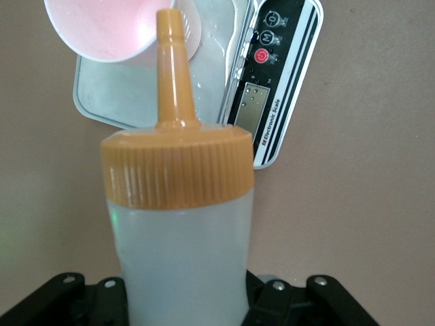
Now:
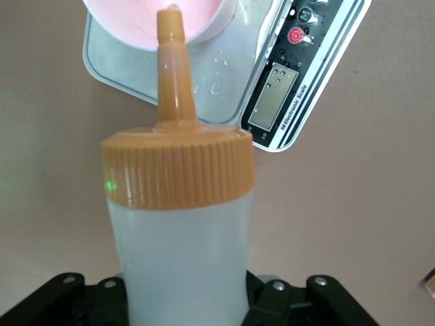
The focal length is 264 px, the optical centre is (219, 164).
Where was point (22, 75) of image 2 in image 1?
[24, 126]
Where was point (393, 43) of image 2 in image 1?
[355, 53]
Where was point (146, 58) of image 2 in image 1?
[128, 91]
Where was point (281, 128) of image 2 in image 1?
[262, 144]
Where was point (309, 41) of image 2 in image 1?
[274, 58]
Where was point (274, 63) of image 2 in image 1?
[246, 83]
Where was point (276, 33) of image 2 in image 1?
[244, 56]
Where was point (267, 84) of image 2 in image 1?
[242, 103]
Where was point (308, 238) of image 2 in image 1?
[313, 263]
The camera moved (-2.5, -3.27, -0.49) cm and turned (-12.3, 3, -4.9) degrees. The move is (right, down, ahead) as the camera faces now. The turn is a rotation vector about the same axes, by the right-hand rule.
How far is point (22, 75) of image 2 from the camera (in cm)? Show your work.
Match in image 1: (24, 126)
Lens distortion: small
With the camera's turn undone = (24, 126) rotated by (12.3, -3, 4.9) degrees = (-5, 43)
Shift in y = 43 − 75 = -32 px
Pixels from centre = 43 − 164 = -121 px
Depth = (focal length × move down − pixels from centre × move ahead) ÷ shift = (264 × (-3.27) − (-121) × (-0.49)) ÷ (-32) = (-863.28 − 59.29) ÷ (-32) = -922.57 ÷ (-32) = 28.8 cm
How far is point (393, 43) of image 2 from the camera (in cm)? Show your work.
Match in image 1: (355, 53)
Lens distortion: small
With the camera's turn undone = (355, 53) rotated by (12.3, -3, 4.9) degrees = (365, -4)
Shift in y = -4 − 43 = -47 px
Pixels from centre = -4 − 164 = -168 px
Depth = (focal length × move down − pixels from centre × move ahead) ÷ shift = (264 × (-3.27) − (-168) × (-0.49)) ÷ (-47) = (-863.28 − 82.32) ÷ (-47) = -945.6 ÷ (-47) = 20.1 cm
